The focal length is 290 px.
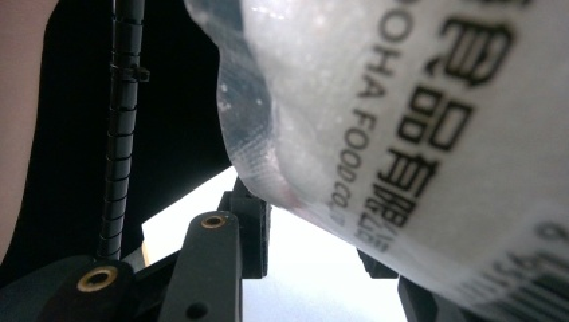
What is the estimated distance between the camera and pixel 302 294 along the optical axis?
9.87 inches

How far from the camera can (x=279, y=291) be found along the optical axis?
261 millimetres

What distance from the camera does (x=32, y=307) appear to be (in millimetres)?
236

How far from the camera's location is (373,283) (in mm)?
235

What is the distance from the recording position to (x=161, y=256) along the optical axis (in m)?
0.35

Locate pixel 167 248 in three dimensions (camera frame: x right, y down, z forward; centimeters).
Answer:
(-14.2, 10.8, 35.4)

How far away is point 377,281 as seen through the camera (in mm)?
236

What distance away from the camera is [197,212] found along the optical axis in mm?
381

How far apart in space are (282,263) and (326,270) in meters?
0.04

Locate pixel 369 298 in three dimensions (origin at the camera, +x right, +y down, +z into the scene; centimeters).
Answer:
(6.7, 10.9, 22.8)

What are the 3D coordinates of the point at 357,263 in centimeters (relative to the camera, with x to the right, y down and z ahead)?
(6.4, 9.0, 25.3)

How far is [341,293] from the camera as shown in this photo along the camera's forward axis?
0.24m

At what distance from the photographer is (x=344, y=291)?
23.9 cm
